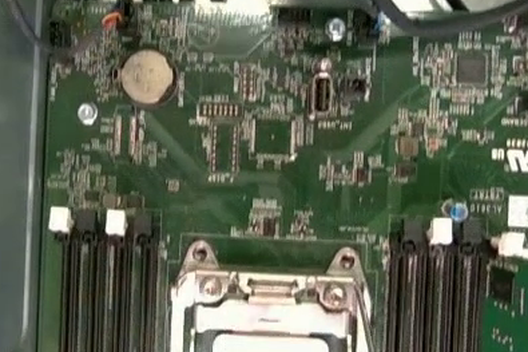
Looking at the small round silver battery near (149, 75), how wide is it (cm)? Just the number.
2.1

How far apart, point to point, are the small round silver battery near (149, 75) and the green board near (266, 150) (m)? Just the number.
0.053

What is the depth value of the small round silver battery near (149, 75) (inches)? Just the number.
7.9

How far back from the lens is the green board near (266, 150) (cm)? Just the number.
20.3

